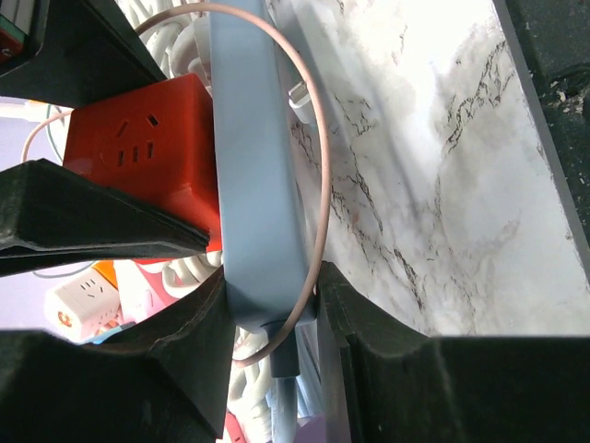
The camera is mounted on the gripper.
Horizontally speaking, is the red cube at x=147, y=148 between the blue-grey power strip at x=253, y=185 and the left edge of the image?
yes

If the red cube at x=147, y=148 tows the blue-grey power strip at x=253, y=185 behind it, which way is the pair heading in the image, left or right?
left

